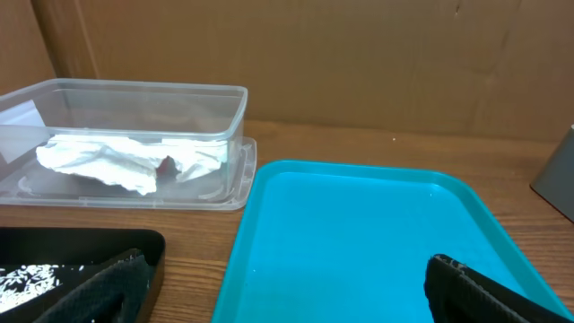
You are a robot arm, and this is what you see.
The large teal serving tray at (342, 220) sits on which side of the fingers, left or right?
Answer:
right
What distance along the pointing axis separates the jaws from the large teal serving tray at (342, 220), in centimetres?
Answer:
22.0
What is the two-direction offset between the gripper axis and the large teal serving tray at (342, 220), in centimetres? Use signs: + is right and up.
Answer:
6.6, -14.9
